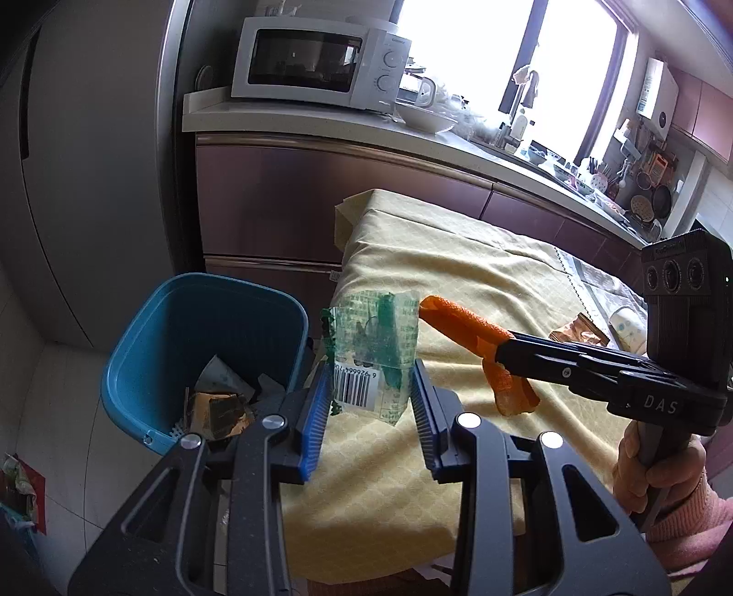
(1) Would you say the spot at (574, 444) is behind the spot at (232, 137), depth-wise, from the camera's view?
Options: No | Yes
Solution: No
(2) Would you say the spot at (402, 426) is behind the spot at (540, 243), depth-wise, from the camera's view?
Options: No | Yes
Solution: No
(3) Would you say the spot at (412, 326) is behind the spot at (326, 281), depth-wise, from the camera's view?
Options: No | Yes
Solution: No
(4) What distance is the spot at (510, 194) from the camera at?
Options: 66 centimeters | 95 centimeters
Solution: 66 centimeters
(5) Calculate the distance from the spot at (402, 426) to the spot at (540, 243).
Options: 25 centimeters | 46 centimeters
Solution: 46 centimeters
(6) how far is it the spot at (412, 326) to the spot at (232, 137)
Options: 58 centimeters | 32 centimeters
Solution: 58 centimeters
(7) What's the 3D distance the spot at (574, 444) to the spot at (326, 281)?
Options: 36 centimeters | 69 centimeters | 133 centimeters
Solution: 69 centimeters
